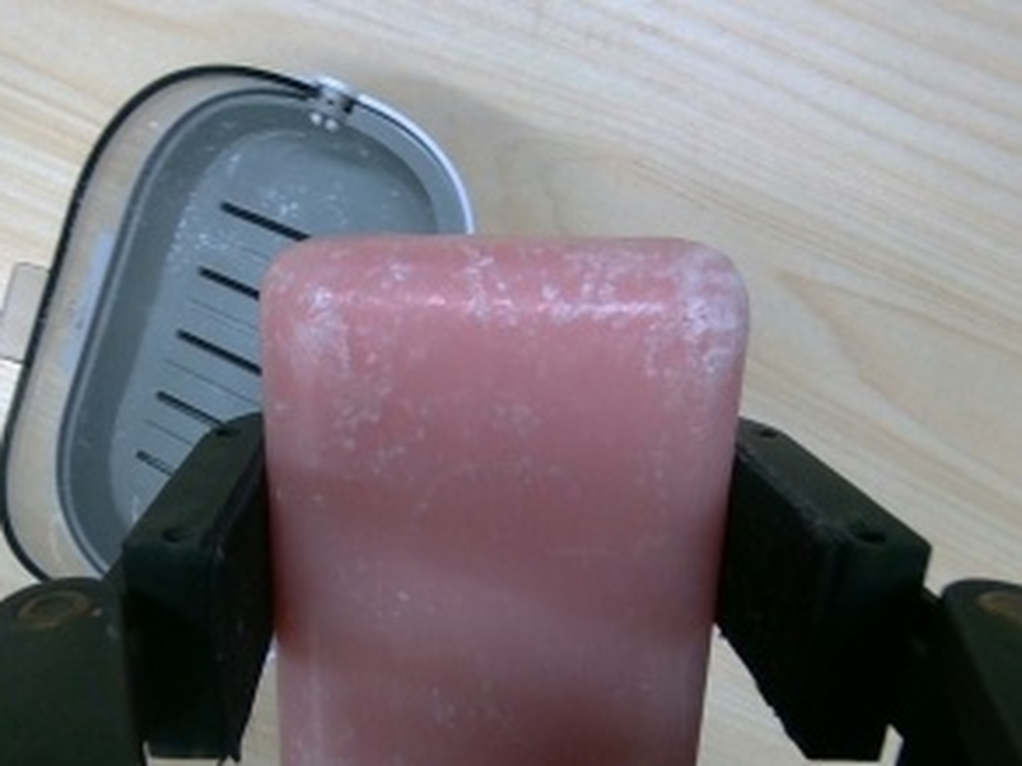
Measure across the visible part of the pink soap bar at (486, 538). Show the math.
True size ≈ 4.5 cm
Edge pixels: (278, 538), (719, 538)
Size in the image = 719 − 278 = 441 px
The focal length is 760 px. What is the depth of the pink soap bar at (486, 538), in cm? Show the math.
Distance = focal length × true size / size in the image = 760 × 4.5 / 441 = 7.8 cm
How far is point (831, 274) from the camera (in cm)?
20.6
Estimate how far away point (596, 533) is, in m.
0.074
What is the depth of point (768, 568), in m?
0.079
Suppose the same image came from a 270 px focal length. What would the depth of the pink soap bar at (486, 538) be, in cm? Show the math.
Distance = focal length × true size / size in the image = 270 × 4.5 / 441 = 2.8 cm
